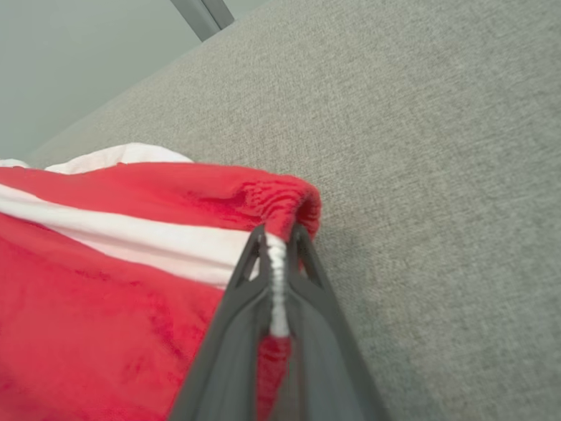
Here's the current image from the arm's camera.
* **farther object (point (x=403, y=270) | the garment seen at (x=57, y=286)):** The garment seen at (x=57, y=286).
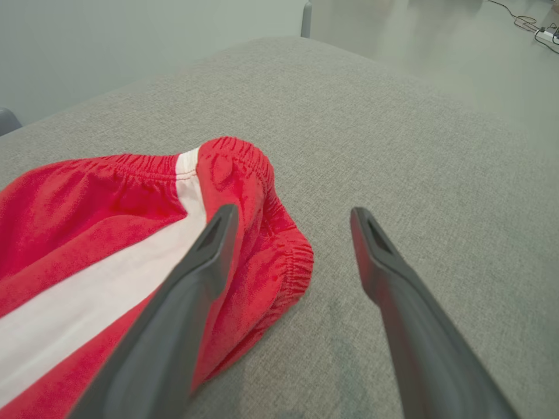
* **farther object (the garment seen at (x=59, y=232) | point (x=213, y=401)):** The garment seen at (x=59, y=232).
